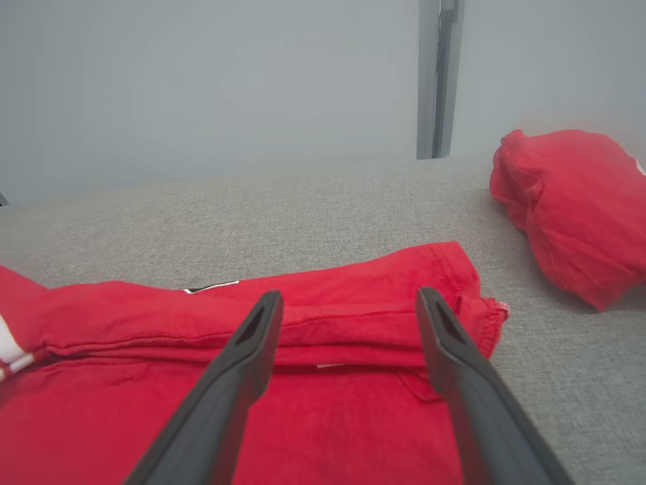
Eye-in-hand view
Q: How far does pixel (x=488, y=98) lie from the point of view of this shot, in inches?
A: around 24.1 inches
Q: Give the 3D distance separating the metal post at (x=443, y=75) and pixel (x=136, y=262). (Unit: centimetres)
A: around 57.9 centimetres
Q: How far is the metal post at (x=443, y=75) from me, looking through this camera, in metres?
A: around 0.599 metres
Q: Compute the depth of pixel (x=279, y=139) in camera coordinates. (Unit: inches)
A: around 26.6 inches
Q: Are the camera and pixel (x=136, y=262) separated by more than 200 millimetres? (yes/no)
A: yes
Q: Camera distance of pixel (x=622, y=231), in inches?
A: around 6.4 inches
